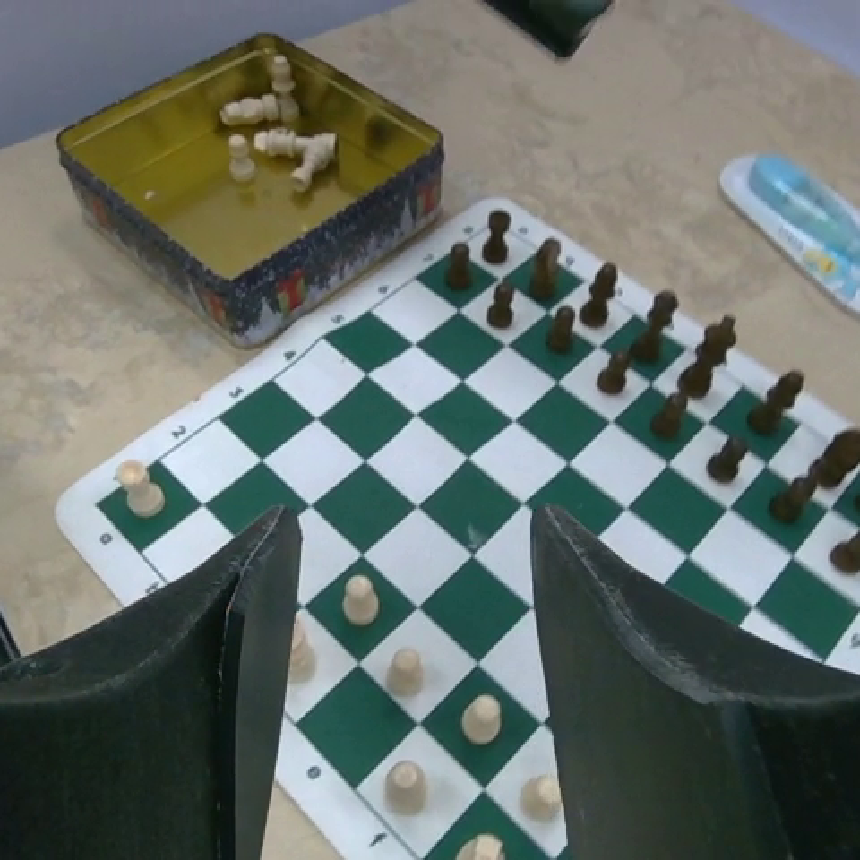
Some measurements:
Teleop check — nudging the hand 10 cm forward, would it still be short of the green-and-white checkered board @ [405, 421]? Yes.
